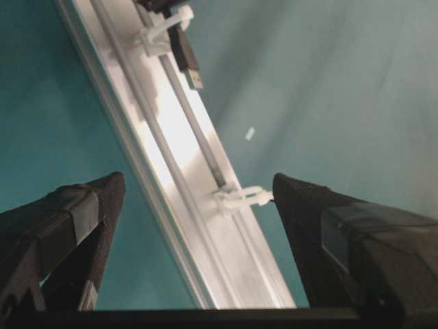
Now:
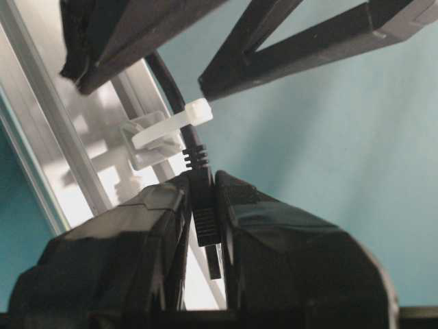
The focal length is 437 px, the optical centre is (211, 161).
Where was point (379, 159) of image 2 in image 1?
[308, 86]
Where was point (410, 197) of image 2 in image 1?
[331, 114]
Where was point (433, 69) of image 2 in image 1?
[354, 31]
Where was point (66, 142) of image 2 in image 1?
[110, 37]
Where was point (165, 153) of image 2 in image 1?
[165, 49]
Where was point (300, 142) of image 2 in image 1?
[252, 67]
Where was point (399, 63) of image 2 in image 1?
[327, 24]
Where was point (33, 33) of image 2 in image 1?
out of view
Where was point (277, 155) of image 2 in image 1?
[236, 72]
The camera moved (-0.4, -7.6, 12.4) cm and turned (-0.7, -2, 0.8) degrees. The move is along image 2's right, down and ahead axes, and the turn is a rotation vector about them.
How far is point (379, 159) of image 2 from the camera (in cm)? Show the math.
In image 1: (308, 86)
Lens distortion: small
Corrected for the turn = (308, 86) rotated by (0.7, 2, -0.8) degrees = (323, 78)
Parallax in y = 78 − 159 = -81 px
Pixels from centre = 78 − 161 = -83 px
Depth = (focal length × move down − pixels from centre × move ahead) / parallax = (437 × (-7.6) − (-83) × 12.4) / (-81) = (-3321.2 − (-1029.2)) / (-81) = -2292 / (-81) = 28.3 cm
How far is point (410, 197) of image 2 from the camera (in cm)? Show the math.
In image 1: (331, 114)
Lens distortion: small
Corrected for the turn = (331, 114) rotated by (0.7, 2, -0.8) degrees = (347, 106)
Parallax in y = 106 − 197 = -91 px
Pixels from centre = 106 − 161 = -55 px
Depth = (focal length × move down − pixels from centre × move ahead) / parallax = (437 × (-7.6) − (-55) × 12.4) / (-91) = (-3321.2 − (-682)) / (-91) = -2639.2 / (-91) = 29.0 cm
